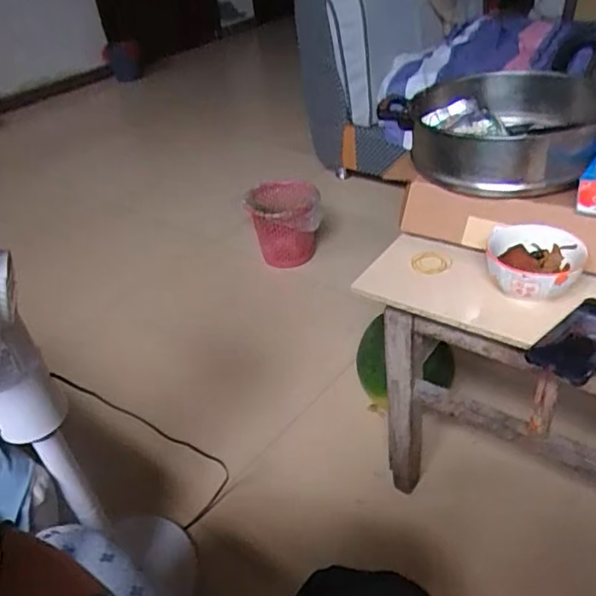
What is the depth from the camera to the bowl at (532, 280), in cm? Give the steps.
Edges: (485, 258), (587, 258)
True size parallel to the image plane ~ 14.5 cm
Size in the image = 587 - 485 = 102 px
Focal length ~ 560 px
Distance = focal length * true size / size in the image = 560 * 14.5 / 102 = 79.6 cm
